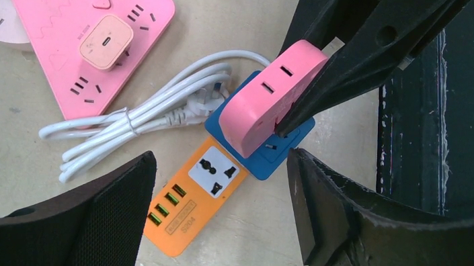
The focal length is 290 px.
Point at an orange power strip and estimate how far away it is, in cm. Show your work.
Position in the image: (189, 199)
Endpoints: (170, 179), (212, 216)
Size in pixels = sqrt((212 - 170)**2 + (216 - 179)**2) = 56 px
True size ~ 4.9 cm
Depth = focal length * true size / size in pixels = 290 * 4.9 / 56 = 25.4 cm
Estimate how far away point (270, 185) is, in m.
0.284
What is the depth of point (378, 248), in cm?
6.5
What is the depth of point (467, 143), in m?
0.294
